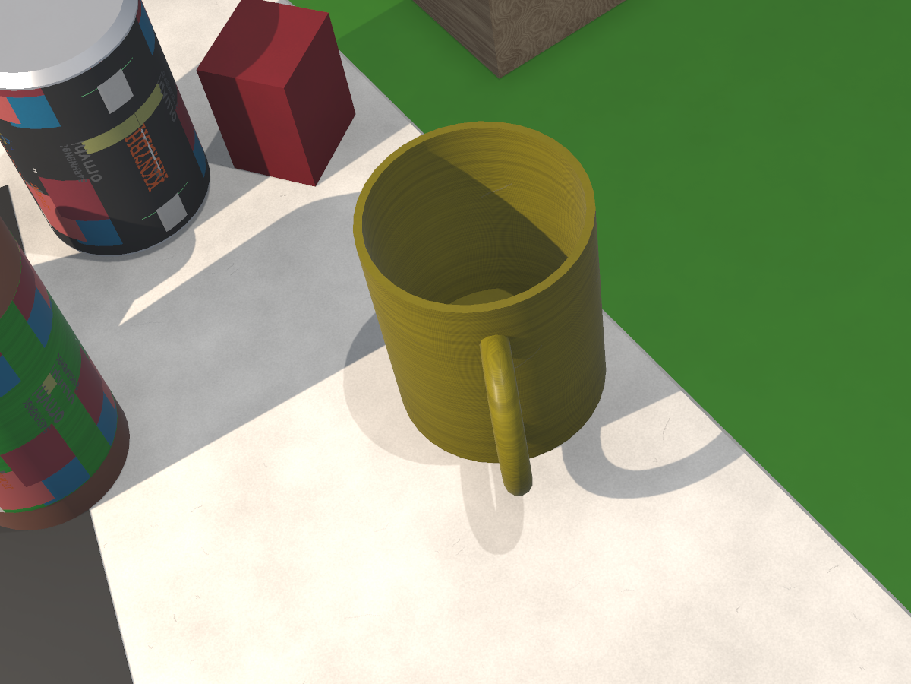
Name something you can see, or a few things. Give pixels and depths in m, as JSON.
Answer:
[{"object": "mug", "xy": [481, 248], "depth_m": 0.535}]

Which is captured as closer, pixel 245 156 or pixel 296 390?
pixel 296 390

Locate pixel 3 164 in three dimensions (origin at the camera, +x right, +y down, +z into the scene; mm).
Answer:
(-207, -81, 635)

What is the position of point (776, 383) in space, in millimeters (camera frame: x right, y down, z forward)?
(329, 42, 1424)

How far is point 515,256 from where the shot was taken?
0.538 metres

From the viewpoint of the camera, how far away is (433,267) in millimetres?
532

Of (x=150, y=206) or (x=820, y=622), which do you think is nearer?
(x=820, y=622)

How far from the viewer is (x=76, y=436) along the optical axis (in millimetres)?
500

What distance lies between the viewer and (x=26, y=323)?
45.5 cm

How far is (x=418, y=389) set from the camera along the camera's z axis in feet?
1.616

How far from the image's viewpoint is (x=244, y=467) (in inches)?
20.87

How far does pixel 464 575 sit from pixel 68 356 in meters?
0.159

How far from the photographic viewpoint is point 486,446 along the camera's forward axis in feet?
1.665

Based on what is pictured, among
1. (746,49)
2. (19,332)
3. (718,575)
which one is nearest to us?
(19,332)

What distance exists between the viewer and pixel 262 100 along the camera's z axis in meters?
0.566

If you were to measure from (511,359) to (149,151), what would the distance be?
198mm

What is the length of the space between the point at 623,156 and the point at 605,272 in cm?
16.9

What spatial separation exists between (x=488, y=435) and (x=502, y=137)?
4.19 inches
